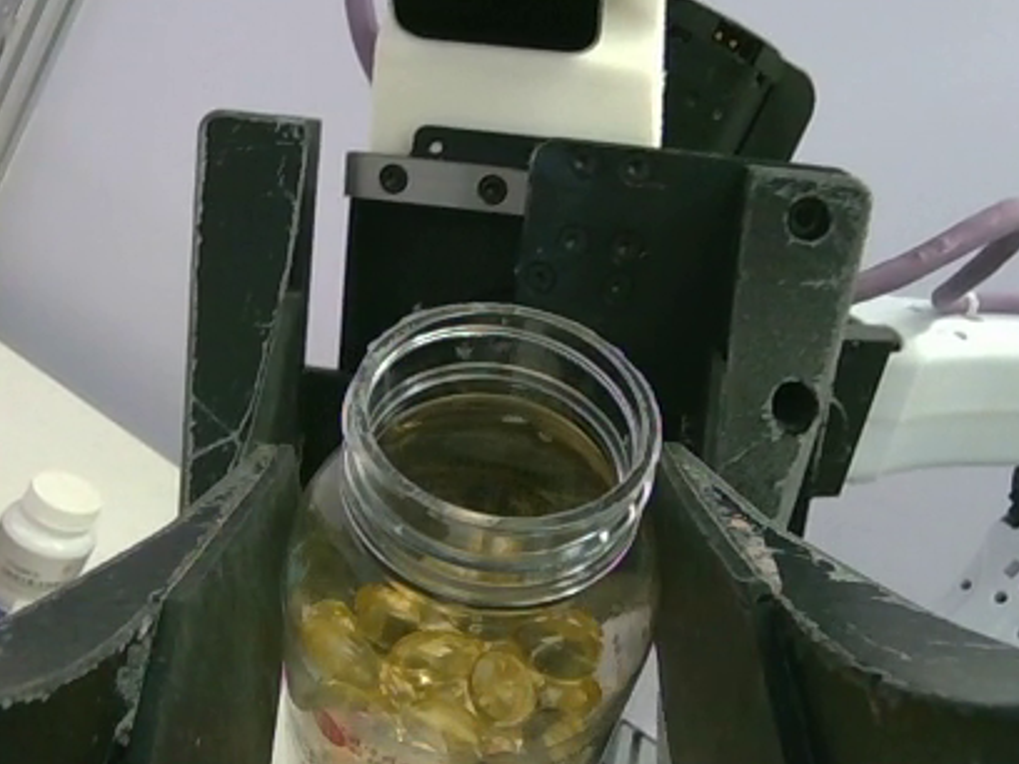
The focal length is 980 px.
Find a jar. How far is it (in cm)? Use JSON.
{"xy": [468, 585], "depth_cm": 10.3}
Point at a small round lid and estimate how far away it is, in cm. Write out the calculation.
Location: (63, 503)
Endpoints: (28, 490), (99, 513)
Size in the image = sqrt((99 - 28)^2 + (513 - 490)^2) = 75 px
True size ≈ 3.8 cm
Depth = focal length * true size / size in the image = 980 * 3.8 / 75 = 49.7 cm
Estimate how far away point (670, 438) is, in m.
0.186
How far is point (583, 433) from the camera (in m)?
0.118
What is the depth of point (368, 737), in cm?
11.0
